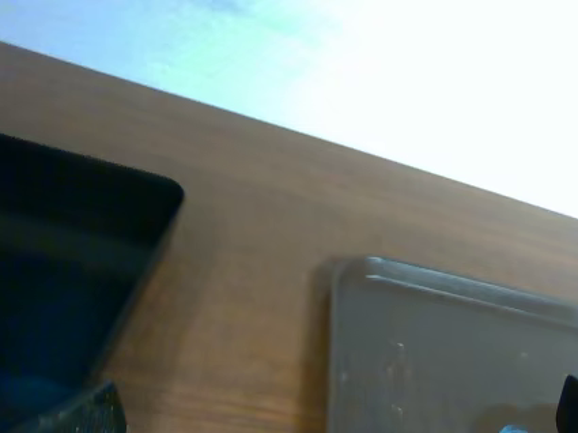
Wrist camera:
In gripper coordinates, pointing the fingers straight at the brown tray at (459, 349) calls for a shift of 9 cm right and 16 cm down.
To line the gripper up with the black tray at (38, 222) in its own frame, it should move 23 cm left and 6 cm down.
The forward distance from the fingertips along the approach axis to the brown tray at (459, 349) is 22 cm.
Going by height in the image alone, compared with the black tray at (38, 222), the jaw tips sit lower.
